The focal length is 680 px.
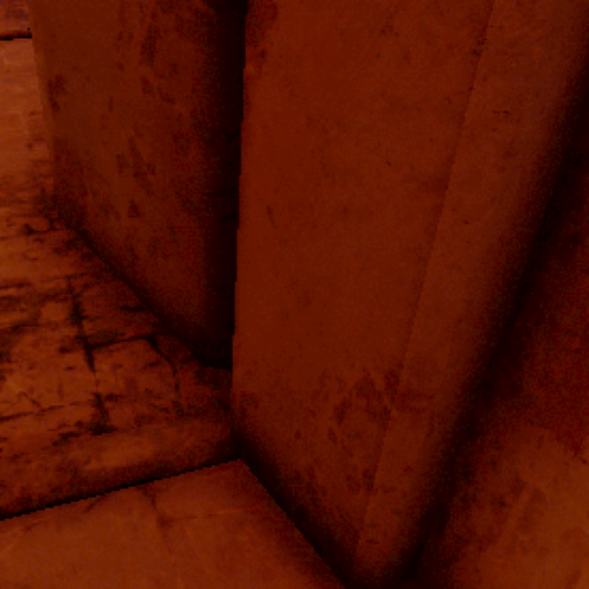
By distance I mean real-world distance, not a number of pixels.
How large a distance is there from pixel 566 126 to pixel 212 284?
6.70ft

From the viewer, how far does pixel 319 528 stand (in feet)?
9.36

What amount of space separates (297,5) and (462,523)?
1866 mm

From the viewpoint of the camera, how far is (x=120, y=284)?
14.1ft

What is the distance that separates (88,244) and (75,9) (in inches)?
63.5

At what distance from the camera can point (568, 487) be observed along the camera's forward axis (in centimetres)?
215

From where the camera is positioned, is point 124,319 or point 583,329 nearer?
point 583,329

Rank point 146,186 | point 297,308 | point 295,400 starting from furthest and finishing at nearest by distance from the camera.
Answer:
point 146,186
point 295,400
point 297,308

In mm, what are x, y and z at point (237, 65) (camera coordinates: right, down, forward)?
(-248, -925, 2772)

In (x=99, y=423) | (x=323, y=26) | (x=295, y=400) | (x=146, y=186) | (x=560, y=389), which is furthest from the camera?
(x=146, y=186)

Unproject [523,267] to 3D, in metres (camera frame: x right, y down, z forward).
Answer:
(0.62, -0.07, 2.00)

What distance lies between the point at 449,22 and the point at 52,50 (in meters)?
3.12

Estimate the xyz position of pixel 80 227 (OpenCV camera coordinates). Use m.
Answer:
(-1.53, -0.47, 4.64)

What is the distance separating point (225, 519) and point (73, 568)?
0.68 meters

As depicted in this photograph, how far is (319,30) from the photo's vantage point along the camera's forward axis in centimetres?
191

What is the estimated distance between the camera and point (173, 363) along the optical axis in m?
3.78

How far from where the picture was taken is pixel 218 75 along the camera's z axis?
280 centimetres

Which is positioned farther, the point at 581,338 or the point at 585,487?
the point at 585,487

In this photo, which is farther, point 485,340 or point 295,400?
point 295,400

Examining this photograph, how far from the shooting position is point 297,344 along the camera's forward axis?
2.53 meters

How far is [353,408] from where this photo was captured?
2.36 metres

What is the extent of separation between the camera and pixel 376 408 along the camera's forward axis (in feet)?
7.40

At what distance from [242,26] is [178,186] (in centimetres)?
90
